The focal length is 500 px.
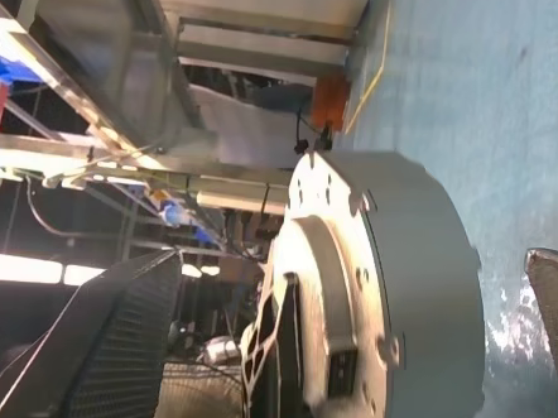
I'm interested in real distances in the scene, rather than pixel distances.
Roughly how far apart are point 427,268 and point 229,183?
925mm

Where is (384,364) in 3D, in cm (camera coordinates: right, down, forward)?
(2.0, 3.0, 9.4)

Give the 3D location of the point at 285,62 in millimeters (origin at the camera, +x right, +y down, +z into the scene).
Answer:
(16, -310, 1056)

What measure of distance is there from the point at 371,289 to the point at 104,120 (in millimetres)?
797

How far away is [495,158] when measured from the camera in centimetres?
27.7

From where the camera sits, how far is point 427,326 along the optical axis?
9.2 centimetres

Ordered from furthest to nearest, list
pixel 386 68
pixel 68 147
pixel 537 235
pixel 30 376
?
1. pixel 68 147
2. pixel 386 68
3. pixel 537 235
4. pixel 30 376

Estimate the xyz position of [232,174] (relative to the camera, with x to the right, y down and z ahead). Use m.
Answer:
(-0.090, -0.067, 0.994)

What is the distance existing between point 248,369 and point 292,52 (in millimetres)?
951

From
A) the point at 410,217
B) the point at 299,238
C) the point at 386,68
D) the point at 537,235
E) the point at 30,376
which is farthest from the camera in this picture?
the point at 386,68

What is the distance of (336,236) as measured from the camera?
111 mm

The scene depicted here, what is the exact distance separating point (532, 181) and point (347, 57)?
85.3 cm

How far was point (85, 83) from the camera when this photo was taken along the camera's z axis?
708mm

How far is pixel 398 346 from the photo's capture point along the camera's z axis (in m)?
0.09

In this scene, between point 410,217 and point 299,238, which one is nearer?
point 410,217

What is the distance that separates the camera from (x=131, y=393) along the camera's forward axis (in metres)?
0.08

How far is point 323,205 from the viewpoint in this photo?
0.12 m

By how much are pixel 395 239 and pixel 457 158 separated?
0.881 feet

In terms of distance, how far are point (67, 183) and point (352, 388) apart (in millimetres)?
933

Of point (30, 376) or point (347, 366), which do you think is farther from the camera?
point (347, 366)

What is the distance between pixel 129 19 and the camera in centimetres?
88.9

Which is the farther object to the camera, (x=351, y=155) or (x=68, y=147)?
(x=68, y=147)

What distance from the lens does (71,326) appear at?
0.228 ft
